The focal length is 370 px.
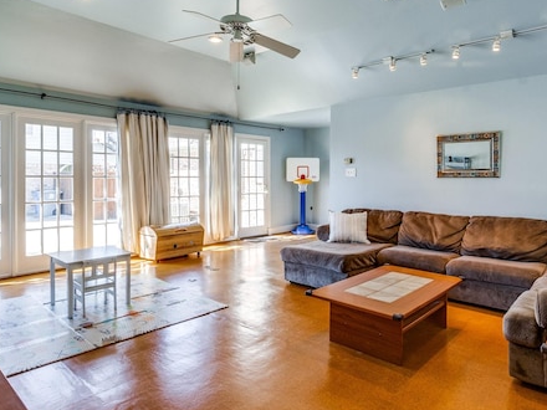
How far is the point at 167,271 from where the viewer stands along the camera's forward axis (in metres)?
5.23

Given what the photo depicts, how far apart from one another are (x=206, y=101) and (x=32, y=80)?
2.54 meters

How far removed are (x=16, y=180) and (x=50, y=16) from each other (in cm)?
213

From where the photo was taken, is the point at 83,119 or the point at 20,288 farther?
the point at 83,119

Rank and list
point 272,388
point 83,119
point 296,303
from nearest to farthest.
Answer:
point 272,388
point 296,303
point 83,119

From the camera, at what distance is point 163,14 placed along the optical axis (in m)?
3.79

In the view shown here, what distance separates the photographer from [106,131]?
5703 millimetres

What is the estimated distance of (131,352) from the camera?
2.89m

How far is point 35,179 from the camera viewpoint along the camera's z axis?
16.6 feet

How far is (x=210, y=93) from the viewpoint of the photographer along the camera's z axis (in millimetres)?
6288

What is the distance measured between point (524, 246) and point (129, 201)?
5286 millimetres

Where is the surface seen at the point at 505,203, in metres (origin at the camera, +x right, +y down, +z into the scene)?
(2.83, -0.03, 4.38)

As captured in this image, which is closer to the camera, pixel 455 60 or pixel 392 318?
pixel 392 318

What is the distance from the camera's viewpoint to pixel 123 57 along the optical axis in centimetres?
491

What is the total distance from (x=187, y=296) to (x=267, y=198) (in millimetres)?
4265

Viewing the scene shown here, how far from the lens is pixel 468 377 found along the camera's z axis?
2.46 m

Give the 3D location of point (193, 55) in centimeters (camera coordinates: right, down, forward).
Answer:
(-116, -219, 534)

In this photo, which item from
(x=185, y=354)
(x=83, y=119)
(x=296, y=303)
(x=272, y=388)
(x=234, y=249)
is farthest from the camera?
(x=234, y=249)

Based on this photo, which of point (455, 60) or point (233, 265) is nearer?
point (455, 60)

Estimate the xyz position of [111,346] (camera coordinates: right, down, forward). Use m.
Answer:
(-1.25, 1.09, 2.99)

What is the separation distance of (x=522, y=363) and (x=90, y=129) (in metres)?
5.74

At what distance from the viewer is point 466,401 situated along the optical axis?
219cm

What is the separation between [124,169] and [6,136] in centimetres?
149
